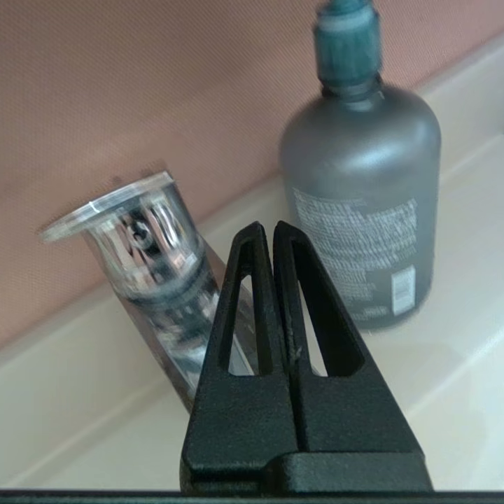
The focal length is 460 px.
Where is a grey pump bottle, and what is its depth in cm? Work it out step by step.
Position in the image: (360, 142)
Edge pixels: (280, 160), (438, 168)
Size in pixels = √((438 − 280)² + (168 − 160)²) = 158 px
Actual size ≈ 7.3 cm
Depth = focal length × actual size / size in pixels = 460 × 7.3 / 158 = 21.3 cm
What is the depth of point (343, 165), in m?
0.20
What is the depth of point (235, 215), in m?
0.28
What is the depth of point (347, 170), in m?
0.20
